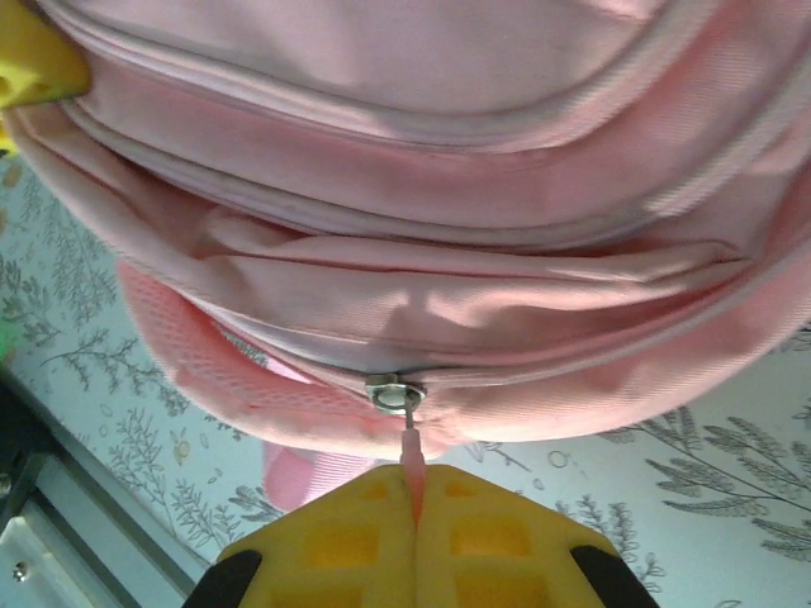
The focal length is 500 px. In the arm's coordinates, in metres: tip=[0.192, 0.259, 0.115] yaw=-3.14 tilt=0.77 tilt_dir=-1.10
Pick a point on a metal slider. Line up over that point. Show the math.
Metal slider: pixel (395, 393)
Spot straight below the gripper: (523, 455)
Gap right in the picture: about -0.013 m
Gap up in the picture: about 0.020 m
Picture right, in the arm's axes = (cos(yaw), sin(yaw)) = (cos(-3.14), sin(-3.14)) = (-1.000, -0.002)
Picture up, in the arm's axes = (-sin(yaw), cos(yaw)) = (0.002, -1.000)
Move = gap right * picture right + gap up * picture up = -0.013 * (-1.000, -0.002) + 0.020 * (0.002, -1.000) = (0.013, -0.020) m
Target = tip + move = (0.192, 0.259) + (0.013, -0.020) = (0.205, 0.239) m
Length of the move = sqrt(0.013^2 + (-0.020)^2) = 0.024 m
Lined up to begin with (within 0.02 m)? 0.024 >= 0.02, so no
